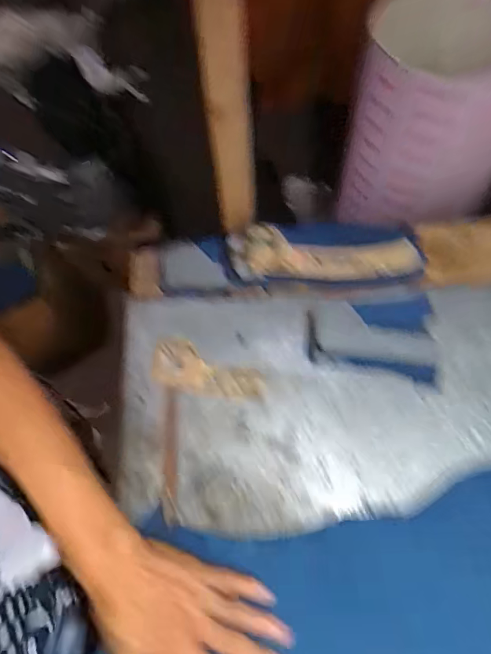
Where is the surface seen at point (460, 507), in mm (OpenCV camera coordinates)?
(249, 209, 494)

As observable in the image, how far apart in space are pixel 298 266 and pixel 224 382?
159 mm

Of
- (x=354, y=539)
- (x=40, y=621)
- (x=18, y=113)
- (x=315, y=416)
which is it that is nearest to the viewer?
(x=40, y=621)

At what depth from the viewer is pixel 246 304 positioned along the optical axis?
512 millimetres

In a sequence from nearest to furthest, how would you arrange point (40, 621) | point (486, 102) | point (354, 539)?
point (40, 621), point (354, 539), point (486, 102)

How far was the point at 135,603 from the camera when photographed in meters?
0.36

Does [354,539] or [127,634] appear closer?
[127,634]

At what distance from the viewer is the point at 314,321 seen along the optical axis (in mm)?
491

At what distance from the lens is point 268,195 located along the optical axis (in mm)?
1302

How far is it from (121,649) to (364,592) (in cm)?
27.4

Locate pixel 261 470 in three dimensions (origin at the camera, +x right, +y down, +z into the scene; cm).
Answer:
(1.6, 14.7, 43.7)

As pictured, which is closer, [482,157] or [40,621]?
[40,621]

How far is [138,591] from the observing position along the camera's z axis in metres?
0.36

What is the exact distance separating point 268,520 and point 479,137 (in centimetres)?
64.7

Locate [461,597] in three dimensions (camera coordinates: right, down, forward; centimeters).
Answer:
(23.4, 29.4, 46.1)

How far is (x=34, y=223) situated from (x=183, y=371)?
108.2cm

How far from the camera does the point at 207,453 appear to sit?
0.44 metres

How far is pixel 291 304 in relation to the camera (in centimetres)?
49.8

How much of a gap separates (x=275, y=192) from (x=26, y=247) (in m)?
0.83

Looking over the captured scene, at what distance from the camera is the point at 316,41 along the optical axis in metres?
0.65

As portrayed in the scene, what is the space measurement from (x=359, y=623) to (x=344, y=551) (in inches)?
2.75

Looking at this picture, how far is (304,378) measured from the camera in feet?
1.56

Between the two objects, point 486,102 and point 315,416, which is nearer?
point 315,416
